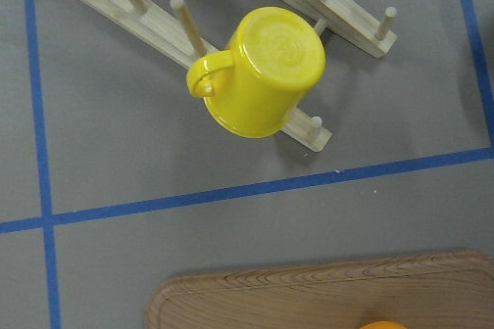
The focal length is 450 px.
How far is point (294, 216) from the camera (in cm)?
39.8
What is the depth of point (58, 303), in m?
0.407
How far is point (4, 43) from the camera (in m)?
0.439
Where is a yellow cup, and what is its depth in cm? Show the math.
Pixel: (251, 84)
Edges: (214, 117), (311, 27)
Span in the image = √((311 − 214)² + (117 − 27)²) = 132 px
Actual span ≈ 9.5 cm
Distance = focal length × actual span ÷ span in the image = 450 × 9.5 ÷ 132 = 32.4 cm
